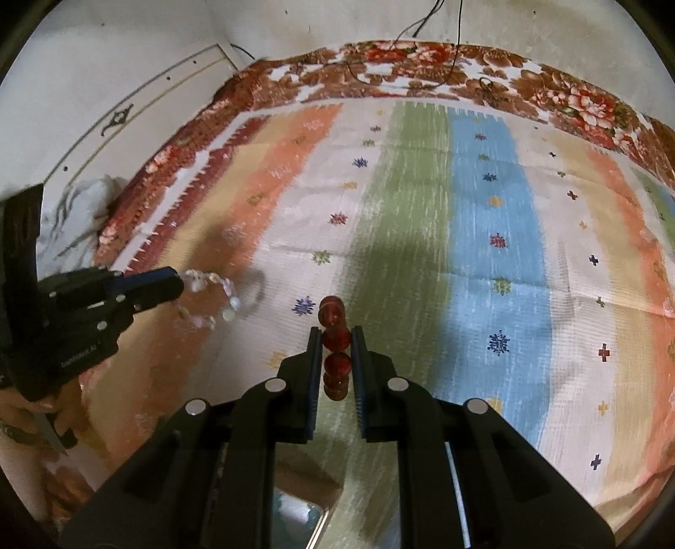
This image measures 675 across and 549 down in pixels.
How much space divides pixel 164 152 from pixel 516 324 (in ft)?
2.827

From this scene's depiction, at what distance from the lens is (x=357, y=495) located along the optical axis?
0.490 ft

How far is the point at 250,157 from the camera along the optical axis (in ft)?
1.434

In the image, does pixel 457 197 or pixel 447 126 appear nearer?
pixel 457 197

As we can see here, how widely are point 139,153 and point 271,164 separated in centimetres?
59.6

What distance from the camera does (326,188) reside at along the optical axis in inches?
13.45

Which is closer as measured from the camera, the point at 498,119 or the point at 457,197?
the point at 457,197

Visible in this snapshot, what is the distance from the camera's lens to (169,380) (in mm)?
223

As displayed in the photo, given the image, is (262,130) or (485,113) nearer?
(485,113)

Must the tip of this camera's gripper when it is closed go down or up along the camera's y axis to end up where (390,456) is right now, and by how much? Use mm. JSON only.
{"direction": "down", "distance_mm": 108}

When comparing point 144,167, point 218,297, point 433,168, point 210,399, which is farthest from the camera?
point 144,167

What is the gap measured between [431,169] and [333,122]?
0.240m

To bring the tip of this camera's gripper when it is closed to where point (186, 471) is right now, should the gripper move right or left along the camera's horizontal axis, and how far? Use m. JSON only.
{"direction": "left", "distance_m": 0.038}

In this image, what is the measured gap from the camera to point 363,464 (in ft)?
0.542

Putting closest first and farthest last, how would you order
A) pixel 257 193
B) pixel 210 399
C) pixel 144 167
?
pixel 210 399 < pixel 257 193 < pixel 144 167

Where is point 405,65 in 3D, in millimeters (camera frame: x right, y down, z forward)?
(199, -606, 556)

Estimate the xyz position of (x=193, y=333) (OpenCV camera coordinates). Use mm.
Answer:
(-162, 68, 255)

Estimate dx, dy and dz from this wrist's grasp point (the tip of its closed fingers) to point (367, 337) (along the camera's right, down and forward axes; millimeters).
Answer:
(26, 20, 96)

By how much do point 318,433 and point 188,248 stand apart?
306 millimetres

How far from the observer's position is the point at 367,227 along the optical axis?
0.960 ft

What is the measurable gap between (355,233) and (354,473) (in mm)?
243

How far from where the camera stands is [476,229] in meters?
0.262

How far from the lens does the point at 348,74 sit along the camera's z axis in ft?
1.883

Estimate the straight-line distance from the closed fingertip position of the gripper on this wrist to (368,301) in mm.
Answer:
119

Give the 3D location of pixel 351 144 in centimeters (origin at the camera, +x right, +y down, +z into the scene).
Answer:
(2.3, -21.3, 39.2)

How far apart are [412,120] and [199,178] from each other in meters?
0.431

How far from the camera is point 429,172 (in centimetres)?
32.5
